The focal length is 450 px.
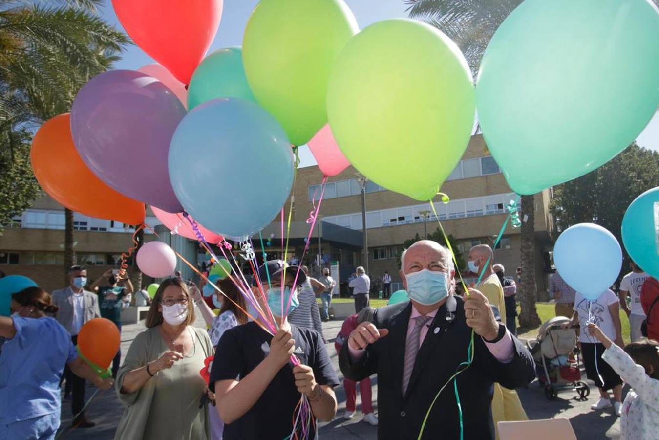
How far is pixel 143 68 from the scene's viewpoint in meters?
3.67

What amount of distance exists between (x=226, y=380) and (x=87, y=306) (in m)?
5.75

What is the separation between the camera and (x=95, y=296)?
23.8 feet

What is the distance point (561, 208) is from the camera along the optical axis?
31125mm

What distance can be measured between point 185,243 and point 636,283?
652 inches

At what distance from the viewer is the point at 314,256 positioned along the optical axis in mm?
34031

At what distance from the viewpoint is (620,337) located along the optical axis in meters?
5.70

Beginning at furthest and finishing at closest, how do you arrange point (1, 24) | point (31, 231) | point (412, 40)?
point (31, 231) > point (1, 24) > point (412, 40)

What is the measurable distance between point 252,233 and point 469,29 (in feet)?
32.1

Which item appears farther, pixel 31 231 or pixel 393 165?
pixel 31 231

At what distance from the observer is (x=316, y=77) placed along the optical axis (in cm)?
268

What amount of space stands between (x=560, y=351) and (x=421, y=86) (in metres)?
5.76

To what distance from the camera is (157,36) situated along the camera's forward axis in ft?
10.1

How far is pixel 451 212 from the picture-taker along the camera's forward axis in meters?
34.4

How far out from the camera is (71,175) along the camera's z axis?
10.6 ft

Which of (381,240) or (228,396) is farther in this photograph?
(381,240)

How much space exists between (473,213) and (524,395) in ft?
92.6

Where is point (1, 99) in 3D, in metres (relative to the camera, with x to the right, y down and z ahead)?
(-7.47, -2.75, 10.34)

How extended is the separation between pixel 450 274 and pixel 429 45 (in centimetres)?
118

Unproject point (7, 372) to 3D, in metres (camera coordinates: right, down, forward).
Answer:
(-2.15, 1.02, 3.02)

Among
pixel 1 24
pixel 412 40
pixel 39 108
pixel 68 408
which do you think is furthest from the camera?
pixel 39 108

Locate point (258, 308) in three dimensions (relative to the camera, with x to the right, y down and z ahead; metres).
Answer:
(-0.40, 0.49, 2.52)

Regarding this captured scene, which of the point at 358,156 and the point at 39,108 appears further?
the point at 39,108
